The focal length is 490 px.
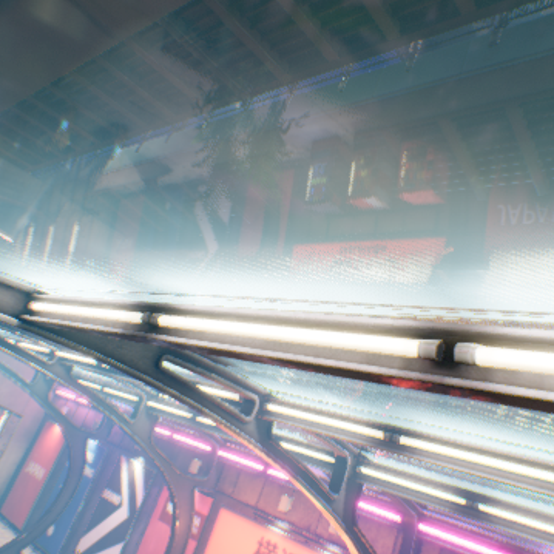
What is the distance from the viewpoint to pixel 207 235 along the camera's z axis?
23829mm

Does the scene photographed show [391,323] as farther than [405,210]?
No

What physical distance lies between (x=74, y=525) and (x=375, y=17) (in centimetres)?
2120

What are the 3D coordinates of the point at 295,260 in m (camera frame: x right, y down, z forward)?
(0.88, -0.71, 20.60)

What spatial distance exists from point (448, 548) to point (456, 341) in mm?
11335

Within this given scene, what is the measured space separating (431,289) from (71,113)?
626 inches

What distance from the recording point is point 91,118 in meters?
19.1

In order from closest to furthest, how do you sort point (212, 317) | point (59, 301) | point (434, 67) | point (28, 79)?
1. point (212, 317)
2. point (59, 301)
3. point (434, 67)
4. point (28, 79)

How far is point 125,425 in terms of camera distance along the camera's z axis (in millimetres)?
13872

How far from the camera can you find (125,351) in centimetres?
614

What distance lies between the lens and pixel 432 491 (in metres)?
8.02

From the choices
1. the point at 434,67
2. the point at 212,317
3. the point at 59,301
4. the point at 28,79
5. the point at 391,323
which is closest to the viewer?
the point at 391,323

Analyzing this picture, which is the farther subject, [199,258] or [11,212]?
[11,212]

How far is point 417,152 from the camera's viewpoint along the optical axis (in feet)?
47.1

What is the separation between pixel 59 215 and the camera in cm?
2744

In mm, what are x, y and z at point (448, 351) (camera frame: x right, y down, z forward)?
(754, 323, 2077)

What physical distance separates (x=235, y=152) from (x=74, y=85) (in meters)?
5.82

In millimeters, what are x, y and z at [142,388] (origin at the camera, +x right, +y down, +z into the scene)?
(-3623, 3084, 14205)

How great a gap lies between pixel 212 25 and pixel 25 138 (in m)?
14.5

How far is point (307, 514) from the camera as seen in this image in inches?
550

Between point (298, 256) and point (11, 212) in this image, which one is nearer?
point (298, 256)

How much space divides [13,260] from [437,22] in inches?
983

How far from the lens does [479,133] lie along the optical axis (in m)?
12.7
